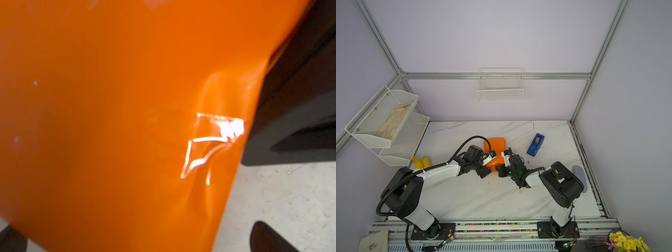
Query: In the end effector's frame, where vertically is the paper at column 51, row 67 compared with the gripper's line of pointing?
Result: Move 63mm up.
Query: How far away does the paper at column 51, row 67 sit from the point where this was shot?
Result: Maybe 82mm.
Query: How far do I shift left or right to line up with the paper at column 51, row 67?
Result: Just about 31mm left.
